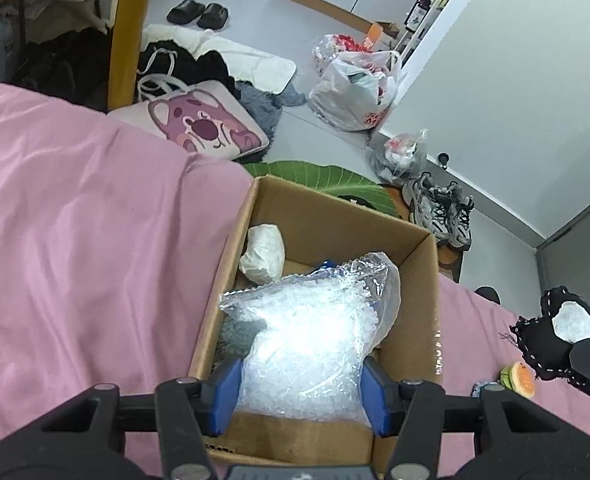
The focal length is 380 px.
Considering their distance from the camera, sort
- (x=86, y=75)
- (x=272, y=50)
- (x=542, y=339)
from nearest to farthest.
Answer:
(x=542, y=339) → (x=86, y=75) → (x=272, y=50)

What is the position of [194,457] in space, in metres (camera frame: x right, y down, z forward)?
(-0.020, 0.042, 0.063)

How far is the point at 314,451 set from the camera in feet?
0.848

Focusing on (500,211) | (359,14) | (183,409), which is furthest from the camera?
(359,14)

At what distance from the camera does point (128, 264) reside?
298mm

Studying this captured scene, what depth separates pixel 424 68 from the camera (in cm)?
108.9

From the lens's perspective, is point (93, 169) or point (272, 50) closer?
point (93, 169)

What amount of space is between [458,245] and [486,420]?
117.4 centimetres

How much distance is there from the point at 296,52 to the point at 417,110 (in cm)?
70.9

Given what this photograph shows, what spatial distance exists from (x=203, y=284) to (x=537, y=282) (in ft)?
4.921

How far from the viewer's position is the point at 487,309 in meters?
0.422

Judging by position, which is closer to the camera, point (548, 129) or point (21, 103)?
point (21, 103)

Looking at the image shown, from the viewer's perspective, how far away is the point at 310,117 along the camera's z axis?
1.311 metres

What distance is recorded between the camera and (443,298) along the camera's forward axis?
15.95 inches

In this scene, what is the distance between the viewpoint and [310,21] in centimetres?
190.3

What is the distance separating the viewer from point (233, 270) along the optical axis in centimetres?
24.1

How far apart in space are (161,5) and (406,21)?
115.5cm

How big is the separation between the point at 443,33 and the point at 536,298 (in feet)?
3.466

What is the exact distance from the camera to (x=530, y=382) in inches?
13.78

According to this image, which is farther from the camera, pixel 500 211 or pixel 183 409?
pixel 500 211

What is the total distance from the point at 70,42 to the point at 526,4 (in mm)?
1369

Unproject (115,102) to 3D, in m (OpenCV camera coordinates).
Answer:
(-0.474, -0.373, 0.867)

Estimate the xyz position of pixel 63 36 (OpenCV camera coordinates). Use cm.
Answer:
(-73.8, -67.5, 90.1)
